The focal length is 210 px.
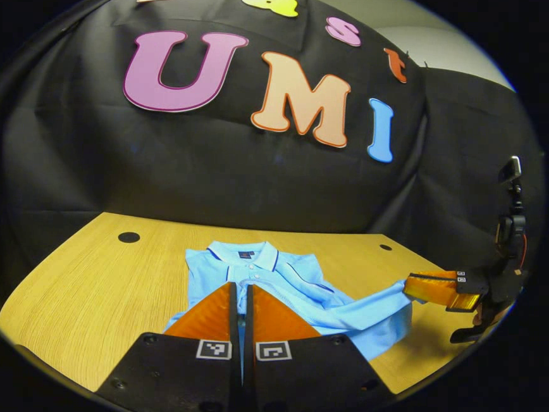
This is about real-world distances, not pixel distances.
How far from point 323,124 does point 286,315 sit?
570 mm

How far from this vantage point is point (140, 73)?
0.317 m

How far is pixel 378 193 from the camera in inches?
27.08

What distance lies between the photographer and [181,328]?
0.077m

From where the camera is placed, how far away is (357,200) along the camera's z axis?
0.671m

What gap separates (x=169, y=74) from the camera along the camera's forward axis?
1.157ft

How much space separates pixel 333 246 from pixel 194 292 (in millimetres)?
425

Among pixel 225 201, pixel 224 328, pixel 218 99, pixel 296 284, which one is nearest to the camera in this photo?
pixel 224 328

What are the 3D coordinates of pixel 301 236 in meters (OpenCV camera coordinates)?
(0.084, 0.105, 0.610)

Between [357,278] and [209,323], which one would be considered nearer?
[209,323]

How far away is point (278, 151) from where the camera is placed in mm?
524

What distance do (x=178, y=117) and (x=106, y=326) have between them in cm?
49.5

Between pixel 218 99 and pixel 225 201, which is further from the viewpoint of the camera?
pixel 225 201

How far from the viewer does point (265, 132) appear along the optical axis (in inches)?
19.46

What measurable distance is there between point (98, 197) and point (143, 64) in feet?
1.393

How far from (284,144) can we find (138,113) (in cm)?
39.4

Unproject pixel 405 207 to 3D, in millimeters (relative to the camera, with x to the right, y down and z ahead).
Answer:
(550, 10, 715)

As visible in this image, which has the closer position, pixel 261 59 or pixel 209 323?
pixel 209 323

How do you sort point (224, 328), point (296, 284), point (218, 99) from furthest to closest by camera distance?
point (218, 99) → point (296, 284) → point (224, 328)

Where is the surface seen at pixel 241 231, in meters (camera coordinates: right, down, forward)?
(-0.092, 0.083, 0.554)

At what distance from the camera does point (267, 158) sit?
520 mm

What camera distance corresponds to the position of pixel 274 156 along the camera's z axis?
20.63 inches

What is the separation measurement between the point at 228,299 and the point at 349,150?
616 millimetres
